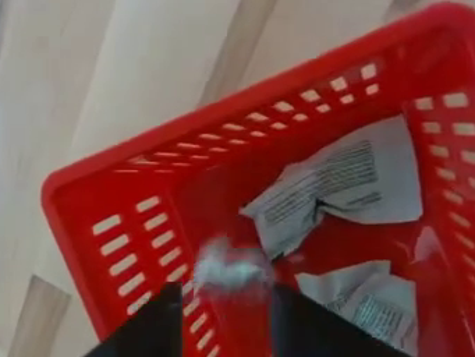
my fingertips and the red basket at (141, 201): how far apart? (Unit: centimetres) Round it.
6
